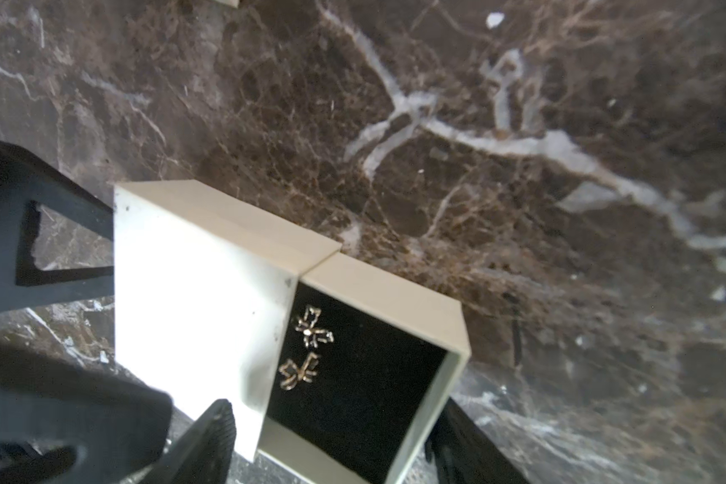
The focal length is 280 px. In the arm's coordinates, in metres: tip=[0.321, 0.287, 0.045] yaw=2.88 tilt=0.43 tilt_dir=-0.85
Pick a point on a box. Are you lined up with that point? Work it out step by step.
Box: pixel (224, 272)
Going straight down, the gripper lands at: (360, 357)
Error right in the image ≈ -0.035 m
Error up in the image ≈ 0.043 m
Image right, in the arm's axes = (cos(yaw), sin(yaw)) = (cos(2.88), sin(2.88)) = (-0.966, 0.259)
Image up, in the arm's axes = (-sin(yaw), cos(yaw)) = (-0.259, -0.966)
Move = error right × image right + error up × image up = -0.035 × (-0.966, 0.259) + 0.043 × (-0.259, -0.966) = (0.023, -0.051) m
Target = tip + move = (0.321, 0.287) + (0.023, -0.051) = (0.344, 0.236) m
Length of the move = √(0.023² + (-0.051)²) = 0.056 m
Lined up (within 0.02 m)? 0.056 ≥ 0.02, so no
